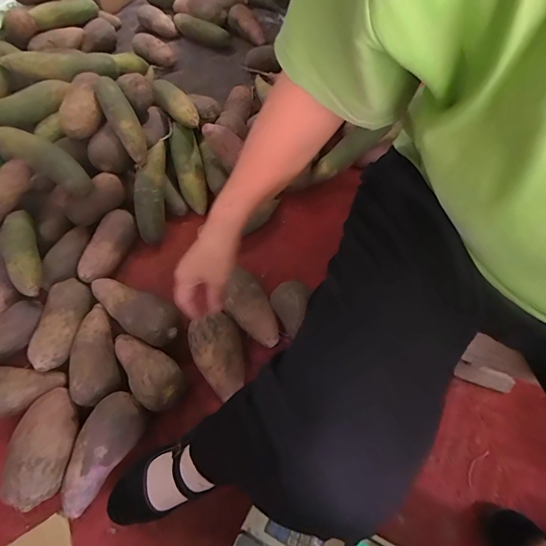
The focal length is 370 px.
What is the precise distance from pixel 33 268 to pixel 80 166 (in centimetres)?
21.6

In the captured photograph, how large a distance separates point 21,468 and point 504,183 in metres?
0.659

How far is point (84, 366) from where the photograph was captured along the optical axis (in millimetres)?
588

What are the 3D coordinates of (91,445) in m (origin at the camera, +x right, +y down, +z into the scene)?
(-0.265, 0.252, 0.535)

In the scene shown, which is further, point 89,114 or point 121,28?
point 121,28

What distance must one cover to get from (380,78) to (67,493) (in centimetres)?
65.0

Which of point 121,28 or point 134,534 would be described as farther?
point 121,28

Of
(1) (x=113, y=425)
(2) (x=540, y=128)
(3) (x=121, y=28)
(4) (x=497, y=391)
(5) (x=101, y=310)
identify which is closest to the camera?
(2) (x=540, y=128)

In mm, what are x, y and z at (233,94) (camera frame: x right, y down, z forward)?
(-96, -433, 889)

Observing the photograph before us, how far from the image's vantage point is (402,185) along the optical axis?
376mm

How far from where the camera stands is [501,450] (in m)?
0.573

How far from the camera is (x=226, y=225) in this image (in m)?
0.396

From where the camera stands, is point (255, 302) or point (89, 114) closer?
point (255, 302)

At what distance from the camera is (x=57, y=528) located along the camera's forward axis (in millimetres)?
252

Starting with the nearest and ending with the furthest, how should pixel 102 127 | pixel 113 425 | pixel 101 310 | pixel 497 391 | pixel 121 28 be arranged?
pixel 113 425 → pixel 497 391 → pixel 101 310 → pixel 102 127 → pixel 121 28

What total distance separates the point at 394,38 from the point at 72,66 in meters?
0.806

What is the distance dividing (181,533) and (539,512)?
1.726 feet

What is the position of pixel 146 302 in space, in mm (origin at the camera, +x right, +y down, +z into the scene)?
(-221, 51, 639)

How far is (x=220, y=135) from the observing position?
733mm

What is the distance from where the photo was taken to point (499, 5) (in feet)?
0.585

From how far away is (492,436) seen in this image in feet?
1.905

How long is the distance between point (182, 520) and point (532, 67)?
0.678 m

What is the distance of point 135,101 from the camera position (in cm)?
75.0
